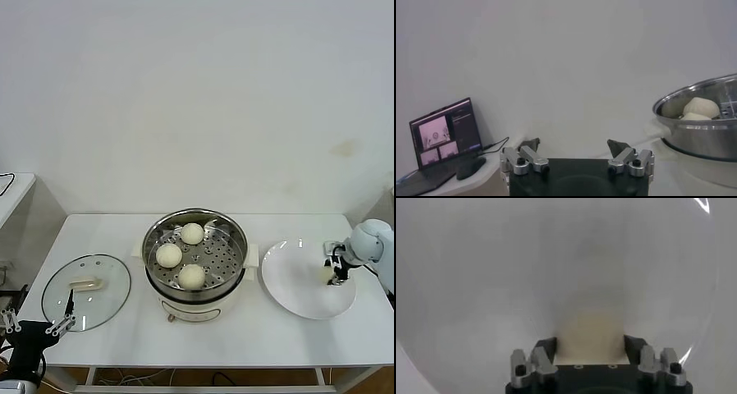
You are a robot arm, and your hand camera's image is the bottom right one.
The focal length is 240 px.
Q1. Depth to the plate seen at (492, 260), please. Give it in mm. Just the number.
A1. 207

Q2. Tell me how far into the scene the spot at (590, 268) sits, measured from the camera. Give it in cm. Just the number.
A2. 23.4

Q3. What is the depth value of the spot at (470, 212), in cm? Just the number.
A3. 19.8

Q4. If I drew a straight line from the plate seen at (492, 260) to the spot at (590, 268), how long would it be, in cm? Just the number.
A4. 9.2

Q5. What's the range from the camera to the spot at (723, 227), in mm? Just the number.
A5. 271

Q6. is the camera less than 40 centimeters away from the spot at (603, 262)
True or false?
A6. true

